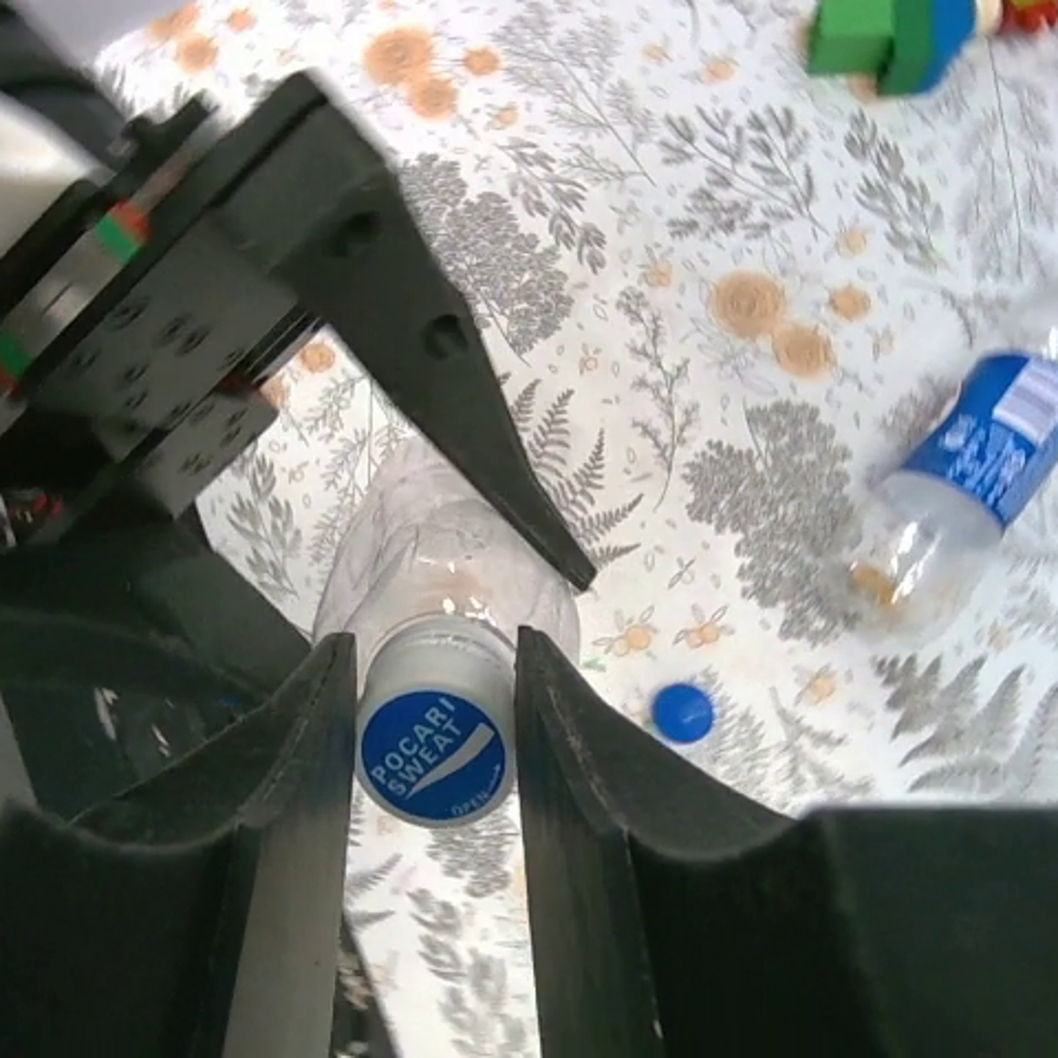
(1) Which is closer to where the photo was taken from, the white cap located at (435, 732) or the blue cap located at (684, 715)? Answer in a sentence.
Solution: Of the blue cap located at (684, 715) and the white cap located at (435, 732), the one nearer the lens is the white cap.
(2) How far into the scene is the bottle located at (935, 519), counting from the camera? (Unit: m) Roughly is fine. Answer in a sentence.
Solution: Measured from the camera, the bottle located at (935, 519) is 0.40 meters away.
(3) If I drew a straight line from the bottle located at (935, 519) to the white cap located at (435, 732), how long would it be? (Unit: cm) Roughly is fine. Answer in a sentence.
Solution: In the real scene, the bottle located at (935, 519) and the white cap located at (435, 732) are separated by 36 centimeters, point to point.
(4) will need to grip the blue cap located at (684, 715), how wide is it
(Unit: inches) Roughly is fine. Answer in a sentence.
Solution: The blue cap located at (684, 715) is approximately 1 inch in width.
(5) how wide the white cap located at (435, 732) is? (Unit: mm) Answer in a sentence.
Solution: The span of the white cap located at (435, 732) from edge to edge is 18 millimeters.
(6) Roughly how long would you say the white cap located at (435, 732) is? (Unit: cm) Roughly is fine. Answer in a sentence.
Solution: The estimated length of the white cap located at (435, 732) is 3 centimeters.
